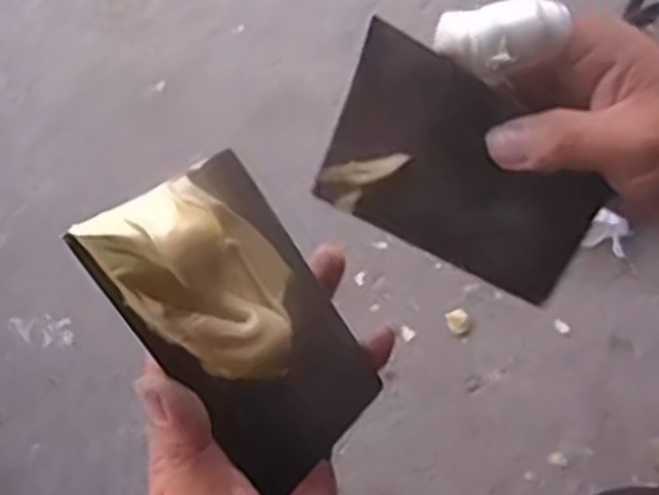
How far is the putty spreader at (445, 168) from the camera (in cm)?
34.1
